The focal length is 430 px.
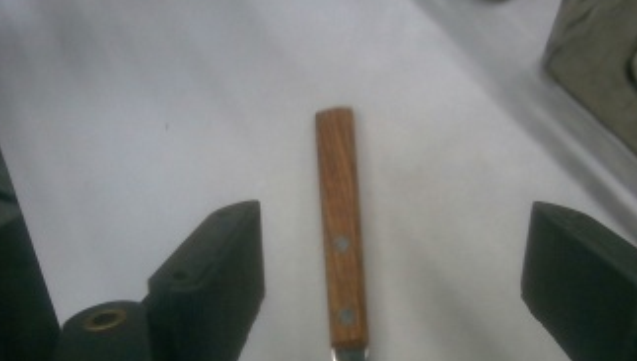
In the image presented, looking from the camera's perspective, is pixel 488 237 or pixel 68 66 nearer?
pixel 488 237

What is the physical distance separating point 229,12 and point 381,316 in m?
0.171

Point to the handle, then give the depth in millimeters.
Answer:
(342, 229), 165 millimeters

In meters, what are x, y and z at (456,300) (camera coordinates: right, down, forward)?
(0.052, 0.045, 0.156)

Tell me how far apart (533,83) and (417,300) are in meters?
0.104

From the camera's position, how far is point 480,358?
14.7cm

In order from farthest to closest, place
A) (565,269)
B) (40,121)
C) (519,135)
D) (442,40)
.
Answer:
(40,121)
(442,40)
(519,135)
(565,269)

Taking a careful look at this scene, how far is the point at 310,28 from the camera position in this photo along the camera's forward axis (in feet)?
0.707

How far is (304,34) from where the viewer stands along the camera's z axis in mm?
215

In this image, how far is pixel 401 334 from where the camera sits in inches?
6.18

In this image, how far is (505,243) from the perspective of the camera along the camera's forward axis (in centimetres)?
15.8

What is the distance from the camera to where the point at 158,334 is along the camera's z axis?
0.068m

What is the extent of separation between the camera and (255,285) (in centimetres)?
9.3

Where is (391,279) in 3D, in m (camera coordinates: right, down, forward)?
(0.029, 0.039, 0.165)

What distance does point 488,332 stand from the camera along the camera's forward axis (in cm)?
14.9

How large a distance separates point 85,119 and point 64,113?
1.5 cm

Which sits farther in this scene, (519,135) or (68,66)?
(68,66)

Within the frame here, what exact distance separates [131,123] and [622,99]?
8.47 inches
